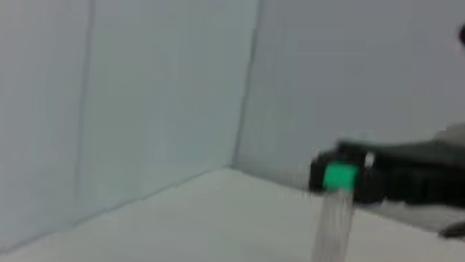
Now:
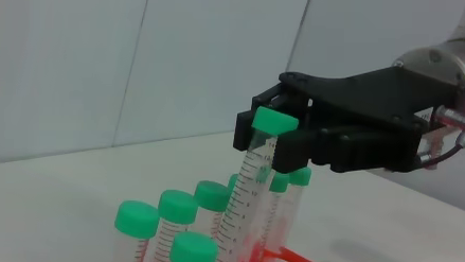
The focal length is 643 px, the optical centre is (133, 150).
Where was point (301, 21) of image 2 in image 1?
[252, 57]
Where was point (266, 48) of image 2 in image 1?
[220, 91]
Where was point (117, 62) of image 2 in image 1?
[63, 144]
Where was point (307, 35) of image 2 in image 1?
[260, 70]
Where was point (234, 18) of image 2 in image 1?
[182, 71]
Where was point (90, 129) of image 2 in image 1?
[45, 216]
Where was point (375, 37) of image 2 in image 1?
[328, 67]
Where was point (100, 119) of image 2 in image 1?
[53, 203]
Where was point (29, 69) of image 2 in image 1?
out of view
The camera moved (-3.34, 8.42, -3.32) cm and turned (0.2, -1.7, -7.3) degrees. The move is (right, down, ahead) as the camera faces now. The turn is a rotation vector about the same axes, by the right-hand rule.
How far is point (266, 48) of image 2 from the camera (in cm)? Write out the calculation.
In image 1: (220, 91)
Lens distortion: small
Without the rotation = (220, 91) rotated by (-0.2, 1.7, 7.3) degrees = (246, 106)
Shift in y = 106 - 48 = 58 px
Pixels from centre = 106 - 150 = -44 px
Depth = (focal length × move down - pixels from centre × move ahead) / shift = (643 × 8.42 - (-44) × (-3.32)) / 58 = (5414.06 - 146.08) / 58 = 5267.98 / 58 = 90.8 cm
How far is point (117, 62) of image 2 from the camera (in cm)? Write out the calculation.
In image 1: (63, 144)
Lens distortion: small
Without the rotation = (63, 144) rotated by (-0.2, 1.7, 7.3) degrees = (83, 139)
Shift in y = 139 - 62 = 77 px
Pixels from centre = 139 - 150 = -11 px
Depth = (focal length × move down - pixels from centre × move ahead) / shift = (643 × 8.42 - (-11) × (-3.32)) / 77 = (5414.06 - 36.52) / 77 = 5377.54 / 77 = 69.8 cm
